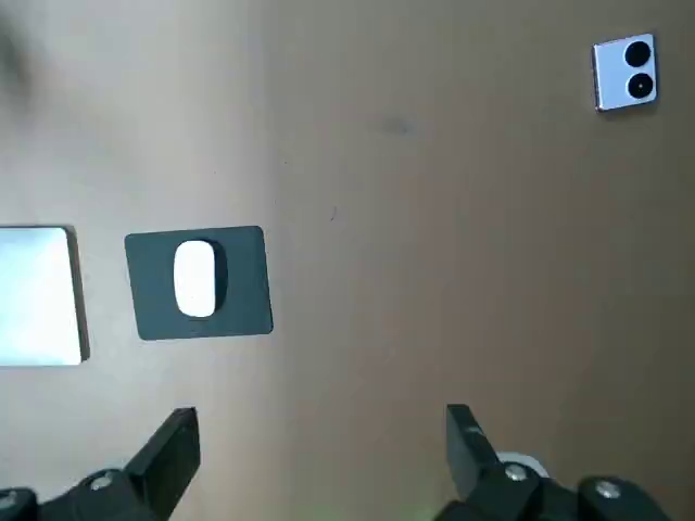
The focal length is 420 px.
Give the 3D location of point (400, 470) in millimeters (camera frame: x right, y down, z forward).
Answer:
(81, 330, 663)

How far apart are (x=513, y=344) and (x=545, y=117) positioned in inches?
12.84

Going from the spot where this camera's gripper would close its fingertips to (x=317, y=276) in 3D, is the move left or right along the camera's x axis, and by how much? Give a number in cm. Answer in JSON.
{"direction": "left", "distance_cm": 3.7}

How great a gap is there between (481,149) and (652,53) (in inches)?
9.59

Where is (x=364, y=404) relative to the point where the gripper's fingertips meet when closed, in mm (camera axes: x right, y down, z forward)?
(32, 165, 492)

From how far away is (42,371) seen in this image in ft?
2.16

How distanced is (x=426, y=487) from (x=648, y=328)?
1.365 ft

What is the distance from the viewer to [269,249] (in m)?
0.61

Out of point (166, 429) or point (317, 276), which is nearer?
point (166, 429)

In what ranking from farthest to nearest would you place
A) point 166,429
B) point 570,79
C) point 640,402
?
point 640,402
point 570,79
point 166,429

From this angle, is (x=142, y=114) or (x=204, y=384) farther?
(x=204, y=384)

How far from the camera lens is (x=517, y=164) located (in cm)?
58.3

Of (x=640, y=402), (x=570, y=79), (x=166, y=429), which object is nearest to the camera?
(x=166, y=429)

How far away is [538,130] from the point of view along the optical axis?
57.5 cm

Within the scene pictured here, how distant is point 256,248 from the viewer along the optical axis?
61.5 cm

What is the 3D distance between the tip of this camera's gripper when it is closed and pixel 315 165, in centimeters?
47.9

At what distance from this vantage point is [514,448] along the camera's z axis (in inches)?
25.63

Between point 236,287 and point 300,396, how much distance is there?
19.6 cm

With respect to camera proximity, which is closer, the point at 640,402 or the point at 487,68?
the point at 487,68

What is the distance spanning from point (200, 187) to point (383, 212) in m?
0.27

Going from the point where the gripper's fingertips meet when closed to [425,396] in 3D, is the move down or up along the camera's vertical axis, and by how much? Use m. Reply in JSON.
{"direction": "down", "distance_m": 0.151}

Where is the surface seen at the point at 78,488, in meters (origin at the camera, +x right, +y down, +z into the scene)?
(-0.061, 0.052, 0.095)

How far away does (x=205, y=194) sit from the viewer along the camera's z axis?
60.5 cm

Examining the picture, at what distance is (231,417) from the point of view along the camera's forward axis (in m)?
0.66

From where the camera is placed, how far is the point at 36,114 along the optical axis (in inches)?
23.44

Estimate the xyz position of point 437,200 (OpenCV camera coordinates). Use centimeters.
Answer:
(12.5, -8.8, 59.5)

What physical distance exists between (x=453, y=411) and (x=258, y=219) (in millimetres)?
513
